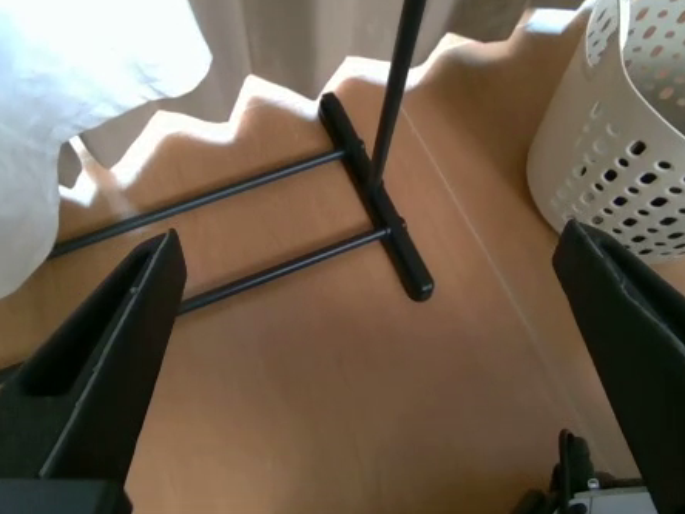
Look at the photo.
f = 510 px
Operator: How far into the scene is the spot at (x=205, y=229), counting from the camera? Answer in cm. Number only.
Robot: 83.9
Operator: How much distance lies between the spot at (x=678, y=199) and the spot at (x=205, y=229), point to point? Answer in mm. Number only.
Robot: 675
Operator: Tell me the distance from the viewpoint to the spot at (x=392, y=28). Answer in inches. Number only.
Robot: 34.7
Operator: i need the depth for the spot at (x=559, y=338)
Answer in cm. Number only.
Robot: 79.1
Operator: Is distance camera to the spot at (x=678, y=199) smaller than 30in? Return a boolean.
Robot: True
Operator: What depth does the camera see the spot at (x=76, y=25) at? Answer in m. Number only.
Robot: 0.427
